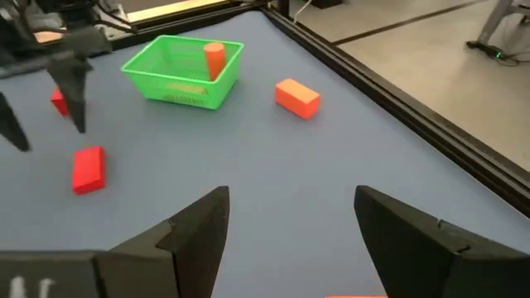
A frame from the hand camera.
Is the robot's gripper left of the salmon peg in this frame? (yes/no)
no

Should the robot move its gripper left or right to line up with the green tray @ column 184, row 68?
left

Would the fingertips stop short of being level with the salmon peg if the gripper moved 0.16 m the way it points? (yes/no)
yes

